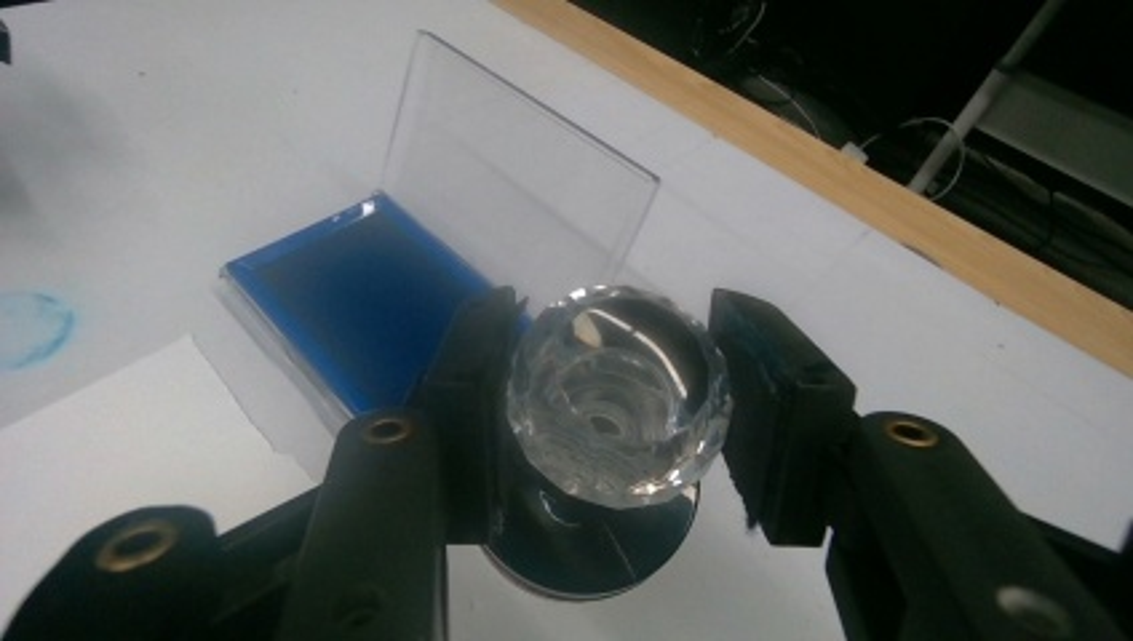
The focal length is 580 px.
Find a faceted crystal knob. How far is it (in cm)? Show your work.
Position in the image: (618, 401)
Edge pixels: (514, 367), (725, 427)
Apparent size = sqrt((725 - 514)**2 + (427 - 367)**2) = 219 px
Real size ~ 3.3 cm
Distance = focal length * real size / apparent size = 580 * 3.3 / 219 = 8.7 cm
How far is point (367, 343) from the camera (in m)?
0.24
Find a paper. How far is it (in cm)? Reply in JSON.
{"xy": [148, 442], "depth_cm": 21.9}
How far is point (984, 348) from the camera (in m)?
0.31
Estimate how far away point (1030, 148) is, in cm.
136.3
